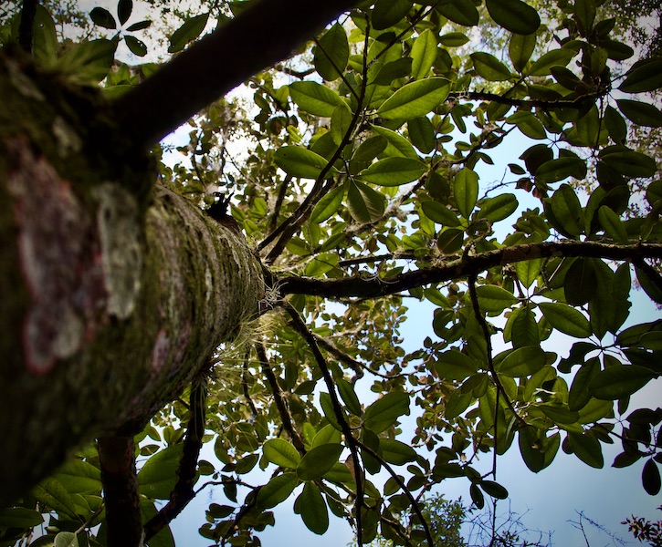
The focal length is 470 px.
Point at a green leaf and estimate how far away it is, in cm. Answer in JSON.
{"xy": [415, 98], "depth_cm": 82.7}
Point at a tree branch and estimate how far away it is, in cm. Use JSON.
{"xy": [184, 464], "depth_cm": 83.1}
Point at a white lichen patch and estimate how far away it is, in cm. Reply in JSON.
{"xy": [120, 248], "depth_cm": 34.7}
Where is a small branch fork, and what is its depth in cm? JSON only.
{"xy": [337, 410], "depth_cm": 92.4}
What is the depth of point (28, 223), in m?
0.29
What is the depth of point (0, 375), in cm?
27.8
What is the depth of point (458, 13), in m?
0.80
